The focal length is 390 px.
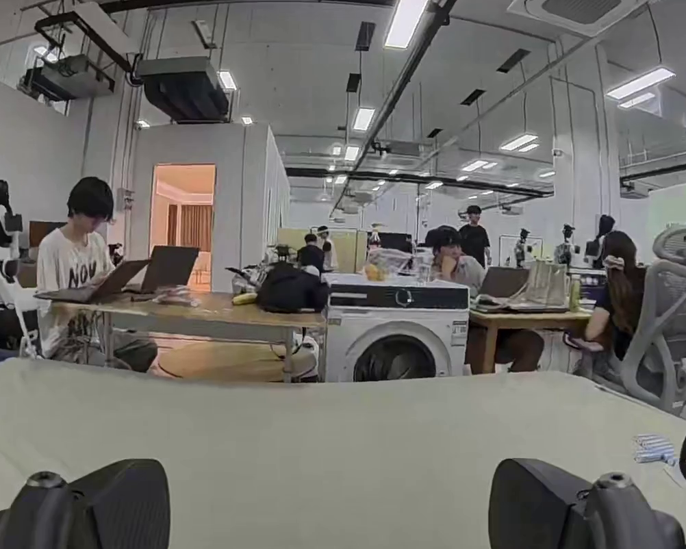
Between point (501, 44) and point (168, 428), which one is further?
point (501, 44)

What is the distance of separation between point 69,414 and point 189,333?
2.155 ft

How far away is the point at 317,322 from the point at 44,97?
20.624ft

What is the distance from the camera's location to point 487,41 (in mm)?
6054

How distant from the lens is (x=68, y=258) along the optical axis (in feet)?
4.819

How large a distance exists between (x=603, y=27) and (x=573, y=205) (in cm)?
368.0

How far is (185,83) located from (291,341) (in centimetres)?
488.9

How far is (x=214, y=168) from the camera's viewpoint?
6059 millimetres

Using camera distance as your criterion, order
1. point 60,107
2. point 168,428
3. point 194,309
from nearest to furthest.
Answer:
point 168,428
point 194,309
point 60,107

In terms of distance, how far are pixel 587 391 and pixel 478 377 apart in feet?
1.212

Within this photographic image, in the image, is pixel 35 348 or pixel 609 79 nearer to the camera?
pixel 35 348

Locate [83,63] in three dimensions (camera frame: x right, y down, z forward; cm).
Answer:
(-355.3, -297.6, 410.3)

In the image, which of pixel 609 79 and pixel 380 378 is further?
pixel 609 79

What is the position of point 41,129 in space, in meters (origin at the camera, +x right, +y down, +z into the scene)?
(-4.286, -2.135, 4.237)

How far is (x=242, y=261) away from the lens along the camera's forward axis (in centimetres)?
623.4

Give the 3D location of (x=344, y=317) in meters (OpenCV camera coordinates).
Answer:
(0.007, 0.164, 1.492)

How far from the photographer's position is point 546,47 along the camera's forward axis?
19.134 ft

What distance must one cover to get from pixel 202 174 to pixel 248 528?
642.5 cm

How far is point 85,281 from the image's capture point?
1.540 meters

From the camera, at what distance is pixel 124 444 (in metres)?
0.633

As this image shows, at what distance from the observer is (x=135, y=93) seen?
17.813 ft

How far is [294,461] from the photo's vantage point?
66.3 cm

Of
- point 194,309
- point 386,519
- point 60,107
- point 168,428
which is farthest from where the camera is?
point 60,107
